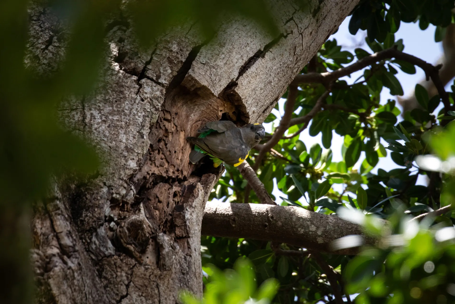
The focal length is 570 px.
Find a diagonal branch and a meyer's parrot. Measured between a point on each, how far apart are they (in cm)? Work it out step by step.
Diagonal branch: at (280, 224), depth ≈ 142.4 cm
Meyer's parrot: at (225, 142), depth ≈ 149.5 cm
Offset in the image plane ≈ 24.7 cm
Depth offset = 149.5 − 142.4 = 7.1 cm
Straight-line distance = √(offset in the image plane² + depth offset²) = √(24.7² + 7.1²) = 25.7 cm
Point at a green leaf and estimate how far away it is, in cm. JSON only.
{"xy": [353, 152], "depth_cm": 207.3}
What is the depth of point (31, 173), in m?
0.764
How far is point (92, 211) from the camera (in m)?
1.056
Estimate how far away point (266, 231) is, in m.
1.439
